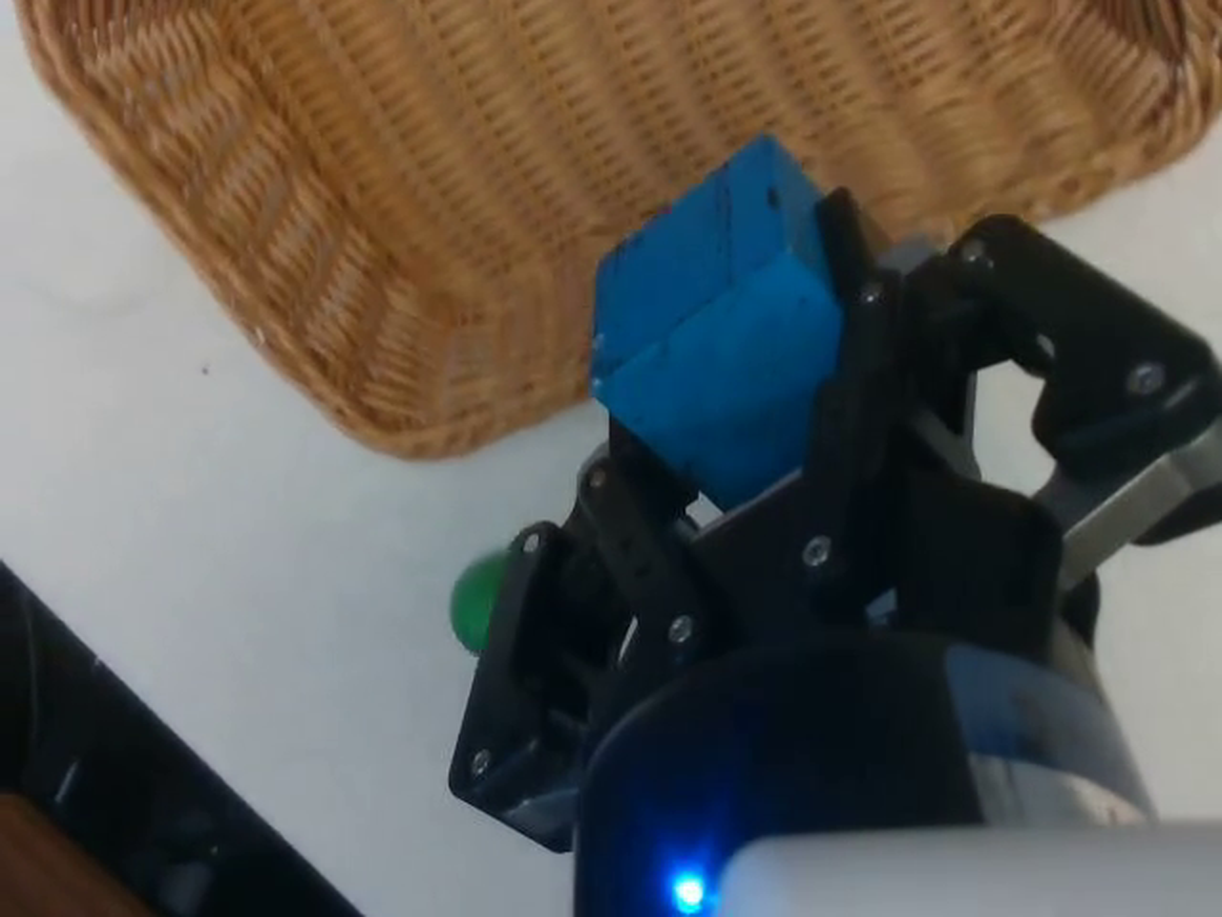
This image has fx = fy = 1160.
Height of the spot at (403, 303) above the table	0.018 m
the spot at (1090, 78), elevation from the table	0.033 m
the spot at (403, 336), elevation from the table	0.027 m
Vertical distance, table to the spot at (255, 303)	0.061 m
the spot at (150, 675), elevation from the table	0.000 m
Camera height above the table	0.377 m
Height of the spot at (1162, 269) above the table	0.000 m
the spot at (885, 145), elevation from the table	0.020 m
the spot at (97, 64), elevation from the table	0.055 m
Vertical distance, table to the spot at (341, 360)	0.050 m
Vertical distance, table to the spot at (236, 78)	0.017 m
